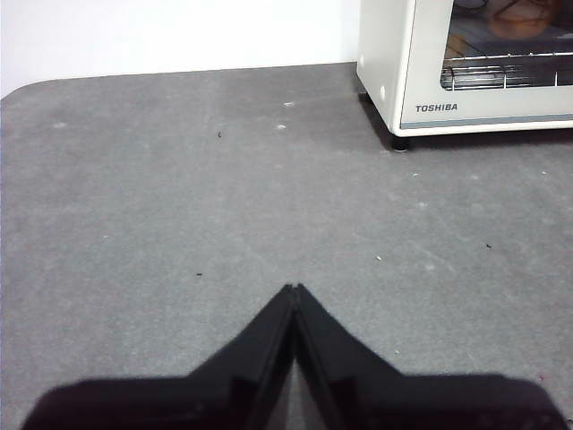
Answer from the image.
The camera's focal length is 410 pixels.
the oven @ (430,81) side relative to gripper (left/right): right
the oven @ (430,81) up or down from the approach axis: up
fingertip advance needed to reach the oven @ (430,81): 11.6 in
